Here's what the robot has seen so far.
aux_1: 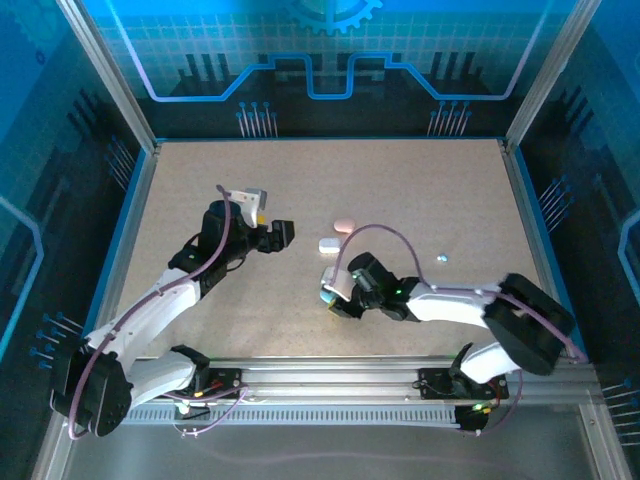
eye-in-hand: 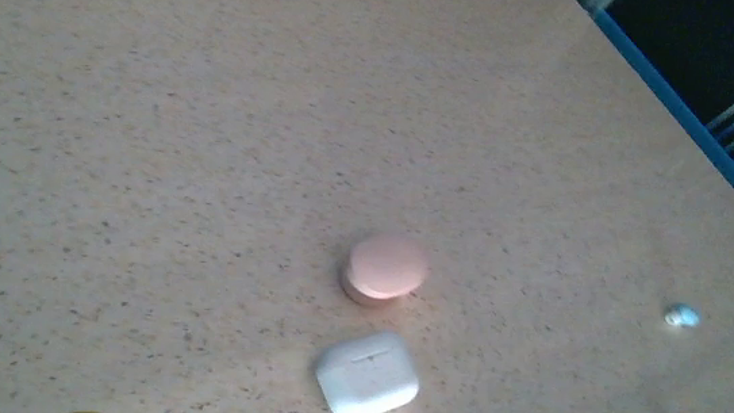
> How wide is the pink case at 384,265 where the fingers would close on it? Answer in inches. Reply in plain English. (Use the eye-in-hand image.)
To grasp the pink case at 384,265, the gripper must open about 1.7 in.
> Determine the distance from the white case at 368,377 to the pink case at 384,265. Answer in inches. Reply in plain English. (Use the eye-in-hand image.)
The white case at 368,377 and the pink case at 384,265 sit about 2.9 in from each other.
